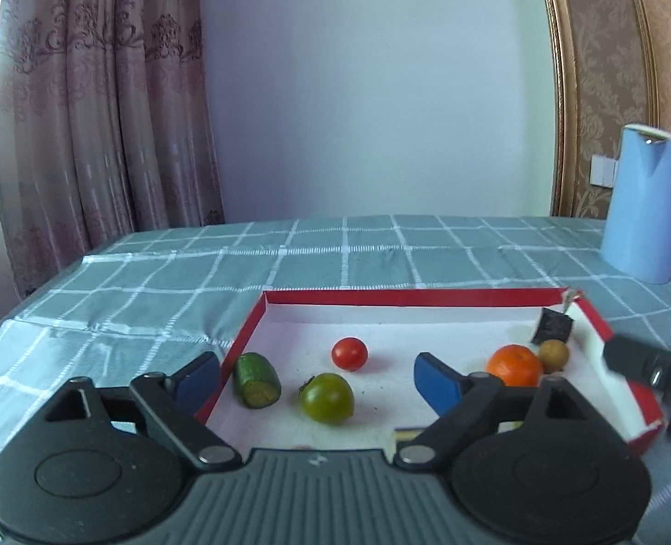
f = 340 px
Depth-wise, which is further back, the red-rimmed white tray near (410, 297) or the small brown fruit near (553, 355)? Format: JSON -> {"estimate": "red-rimmed white tray"}
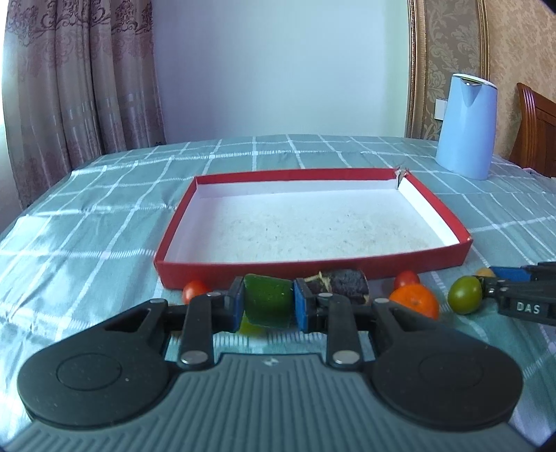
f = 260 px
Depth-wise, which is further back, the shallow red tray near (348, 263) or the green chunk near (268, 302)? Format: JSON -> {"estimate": "shallow red tray"}
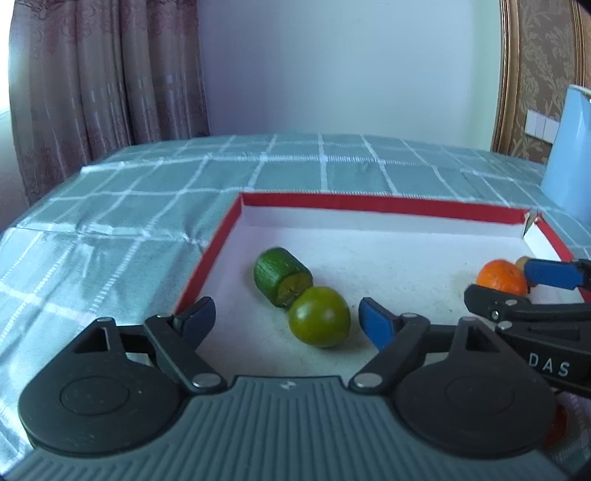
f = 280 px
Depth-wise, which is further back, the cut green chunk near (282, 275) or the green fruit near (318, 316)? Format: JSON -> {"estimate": "cut green chunk"}
